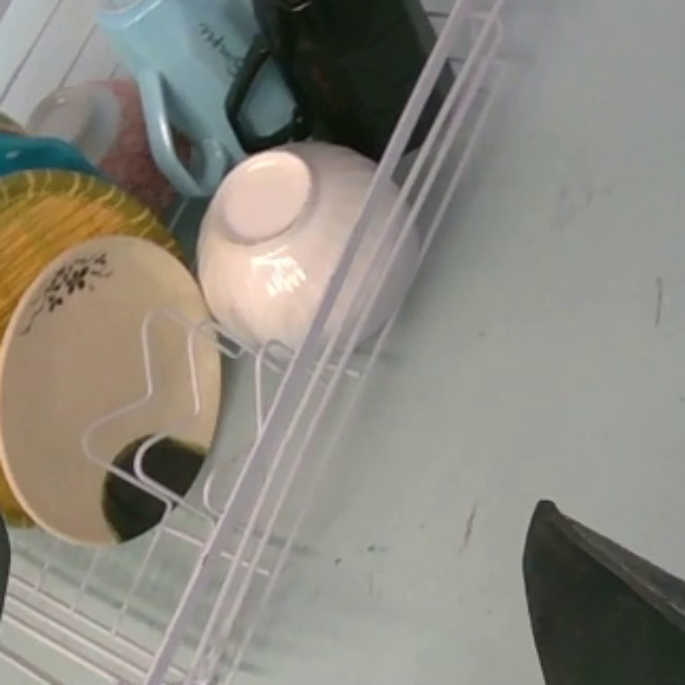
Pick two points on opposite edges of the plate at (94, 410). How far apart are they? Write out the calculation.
Real size ~ 15.0 cm
Opposite edges: (108, 238), (108, 543)
Size in pixels = 543 - 238 = 305 px
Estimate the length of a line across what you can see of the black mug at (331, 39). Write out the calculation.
Real size ~ 8.4 cm
Opposite edges: (260, 25), (426, 59)
Size in pixels = sqrt((426 - 260)**2 + (59 - 25)**2) = 169 px
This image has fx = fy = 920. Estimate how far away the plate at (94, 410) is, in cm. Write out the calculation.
Distance = focal length * real size / size in pixels = 920 * 15.0 / 305 = 45.2 cm
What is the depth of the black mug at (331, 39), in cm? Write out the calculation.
Distance = focal length * real size / size in pixels = 920 * 8.4 / 169 = 45.7 cm
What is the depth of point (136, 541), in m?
0.511
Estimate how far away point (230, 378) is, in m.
0.523
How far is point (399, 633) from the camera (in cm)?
43.2
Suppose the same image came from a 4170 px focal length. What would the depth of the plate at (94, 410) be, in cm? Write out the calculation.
Distance = focal length * real size / size in pixels = 4170 * 15.0 / 305 = 205.1 cm
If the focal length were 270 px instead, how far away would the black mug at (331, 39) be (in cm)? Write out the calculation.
Distance = focal length * real size / size in pixels = 270 * 8.4 / 169 = 13.4 cm
